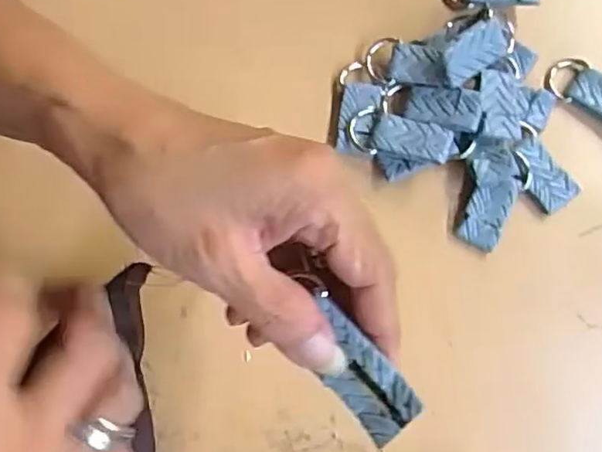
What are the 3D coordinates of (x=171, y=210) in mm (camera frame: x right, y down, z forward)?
(-37, -4, 169)

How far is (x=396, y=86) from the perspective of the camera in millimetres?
301

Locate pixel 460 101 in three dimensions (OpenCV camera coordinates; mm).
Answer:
(77, -60, 286)

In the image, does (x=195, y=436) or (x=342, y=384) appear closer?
(x=342, y=384)

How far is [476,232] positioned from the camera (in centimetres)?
28.6

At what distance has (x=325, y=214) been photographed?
174mm

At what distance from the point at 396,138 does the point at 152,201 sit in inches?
6.00

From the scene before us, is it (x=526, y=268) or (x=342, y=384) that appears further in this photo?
(x=526, y=268)

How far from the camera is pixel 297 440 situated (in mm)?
273

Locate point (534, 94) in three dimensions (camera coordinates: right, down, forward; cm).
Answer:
(11.7, -6.6, 29.7)

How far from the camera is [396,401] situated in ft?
0.607

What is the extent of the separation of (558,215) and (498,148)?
4.6 cm

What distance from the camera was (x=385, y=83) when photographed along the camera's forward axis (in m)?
0.299

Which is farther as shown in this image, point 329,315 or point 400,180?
point 400,180

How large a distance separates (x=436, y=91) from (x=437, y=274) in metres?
0.090

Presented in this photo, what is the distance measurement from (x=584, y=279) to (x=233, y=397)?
0.577 ft

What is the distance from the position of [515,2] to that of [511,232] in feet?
0.394

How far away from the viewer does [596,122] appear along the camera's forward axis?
300 mm

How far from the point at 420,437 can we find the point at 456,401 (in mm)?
23

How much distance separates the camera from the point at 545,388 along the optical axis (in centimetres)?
27.8

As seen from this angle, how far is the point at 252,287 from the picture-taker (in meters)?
0.172
